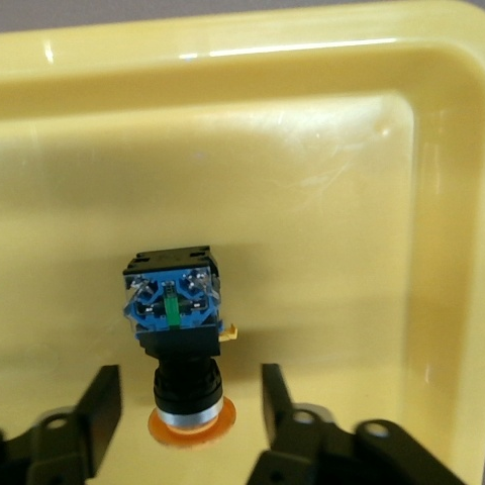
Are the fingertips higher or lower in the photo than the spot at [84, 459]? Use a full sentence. The fingertips are higher in the photo.
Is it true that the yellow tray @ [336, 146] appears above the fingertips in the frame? Yes.
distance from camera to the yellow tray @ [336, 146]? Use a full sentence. The photo places the yellow tray at a depth of 158 millimetres.
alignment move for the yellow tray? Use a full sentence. For the TCP to aim directly at the yellow tray, the required in-plane correction is 59 millimetres to the right and 99 millimetres up.
